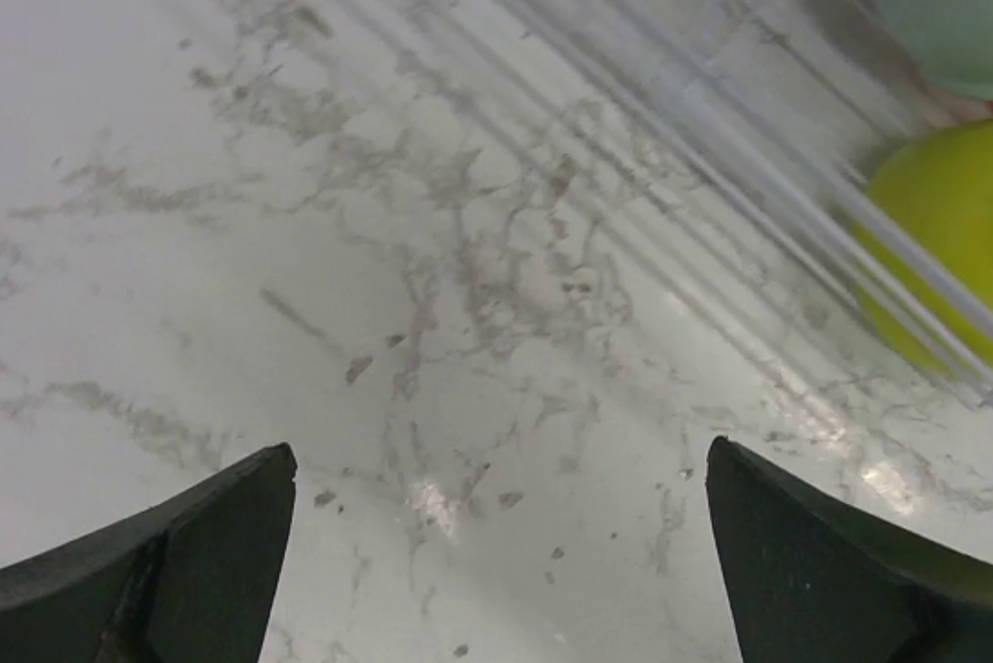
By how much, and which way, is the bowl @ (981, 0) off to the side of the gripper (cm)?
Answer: Maybe 16.1 cm to the right.
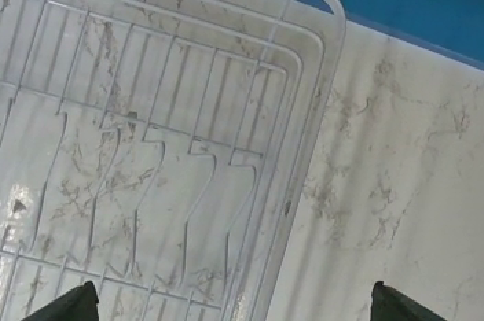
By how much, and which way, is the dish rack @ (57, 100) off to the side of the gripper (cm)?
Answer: Maybe 12.6 cm to the left.
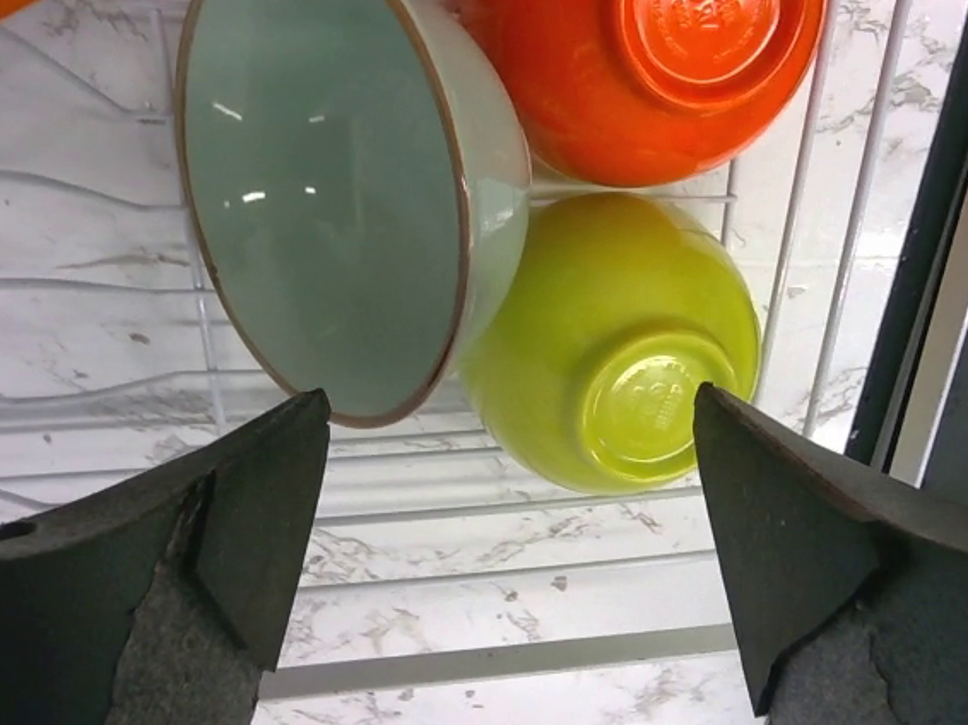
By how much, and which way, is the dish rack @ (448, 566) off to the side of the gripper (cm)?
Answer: Maybe 3.1 cm to the left.
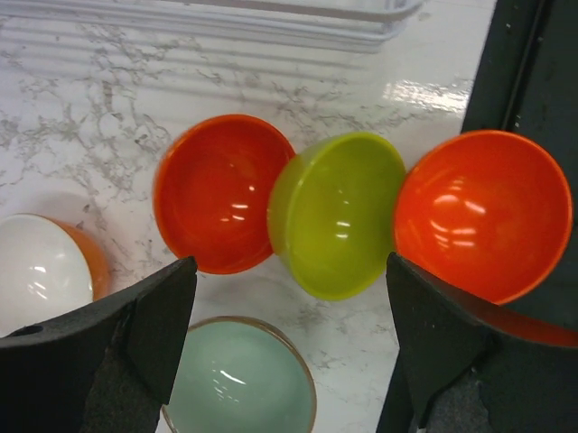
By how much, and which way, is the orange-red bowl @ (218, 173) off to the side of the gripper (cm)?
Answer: Maybe 5.4 cm to the left.
